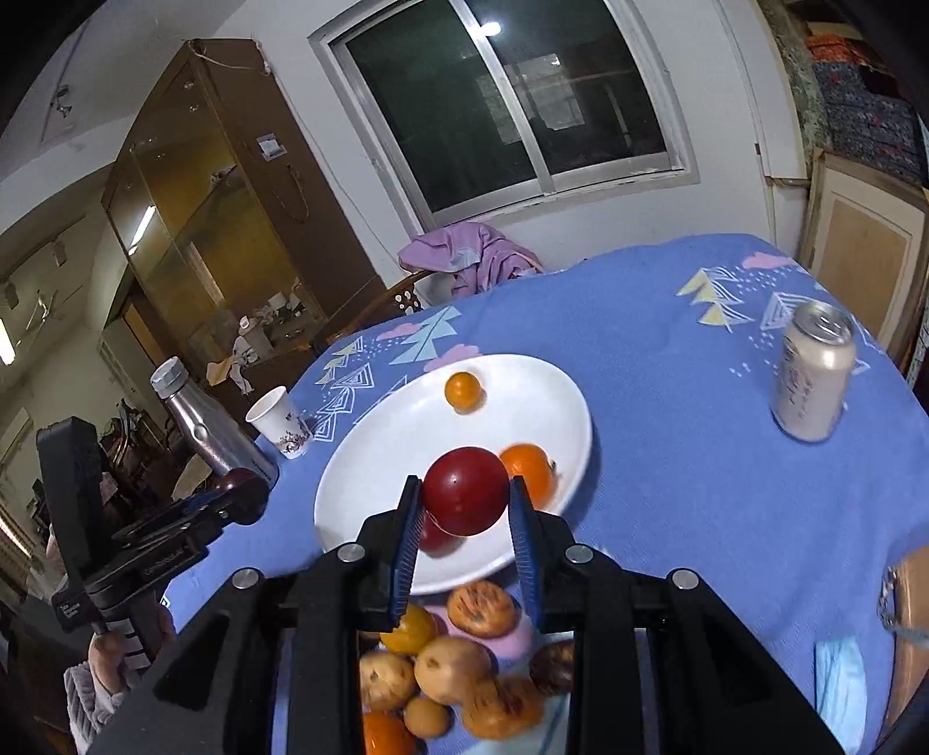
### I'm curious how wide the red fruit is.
roughly 3.1 centimeters

